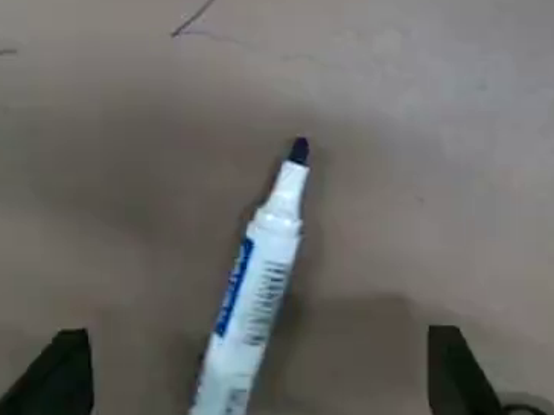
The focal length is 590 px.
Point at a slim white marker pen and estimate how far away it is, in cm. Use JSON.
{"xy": [242, 344], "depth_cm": 16.2}
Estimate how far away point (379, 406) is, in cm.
16.8
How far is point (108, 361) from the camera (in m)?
0.172
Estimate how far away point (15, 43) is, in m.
0.173
